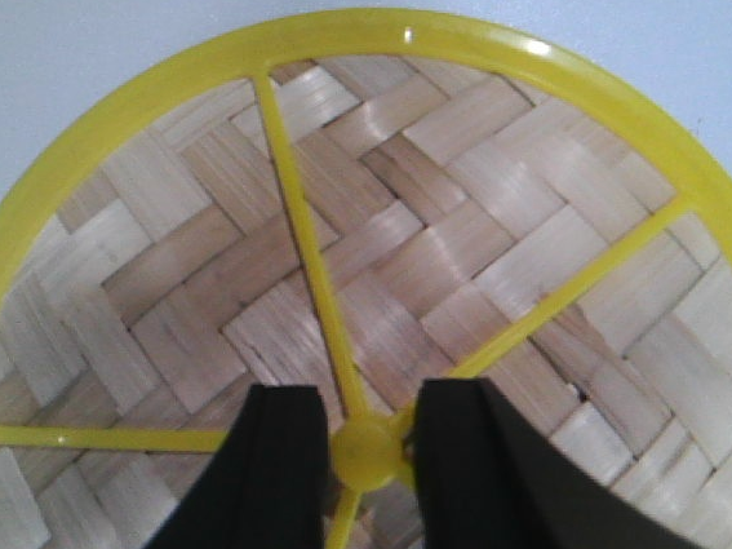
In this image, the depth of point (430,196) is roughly 16 centimeters.
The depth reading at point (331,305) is 15 centimeters.
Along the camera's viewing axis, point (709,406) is 15 centimeters out.
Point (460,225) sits 16 centimeters from the camera.
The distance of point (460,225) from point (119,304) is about 9 centimeters.
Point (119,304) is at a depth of 15 centimeters.
